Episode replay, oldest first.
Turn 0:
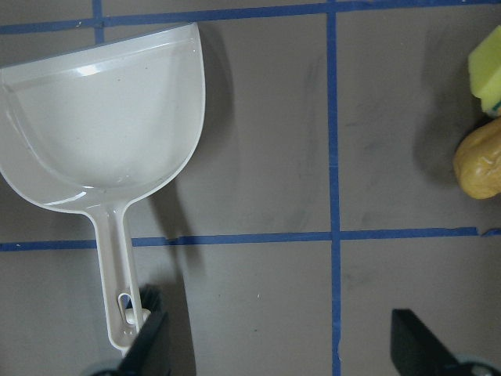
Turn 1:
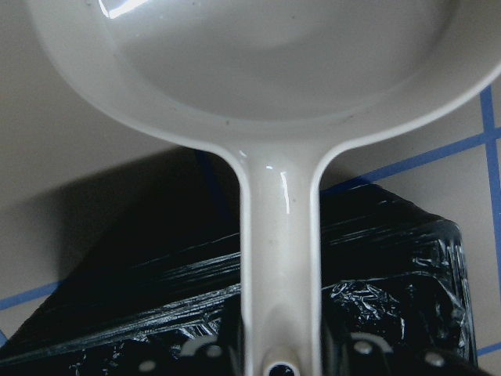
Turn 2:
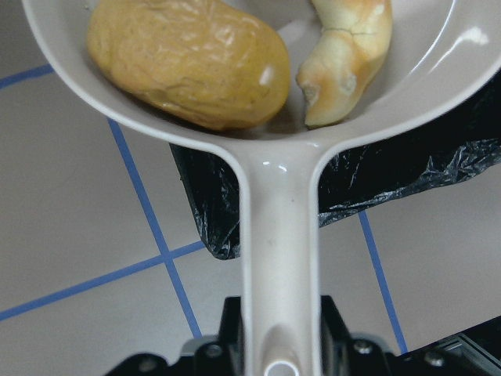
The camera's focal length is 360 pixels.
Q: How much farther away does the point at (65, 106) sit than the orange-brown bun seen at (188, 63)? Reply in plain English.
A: The front-to-back separation from the orange-brown bun seen at (188, 63) back to the point at (65, 106) is 23.5cm.
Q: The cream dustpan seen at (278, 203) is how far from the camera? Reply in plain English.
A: The camera's distance to the cream dustpan seen at (278, 203) comes out to 13.7cm.
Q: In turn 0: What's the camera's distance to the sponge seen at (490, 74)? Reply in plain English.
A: The camera sees the sponge seen at (490, 74) at a depth of 33.2cm.
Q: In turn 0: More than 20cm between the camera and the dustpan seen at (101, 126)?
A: yes
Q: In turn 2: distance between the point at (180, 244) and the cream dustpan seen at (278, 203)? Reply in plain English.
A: The segment joining the point at (180, 244) and the cream dustpan seen at (278, 203) has a length of 30.6cm.
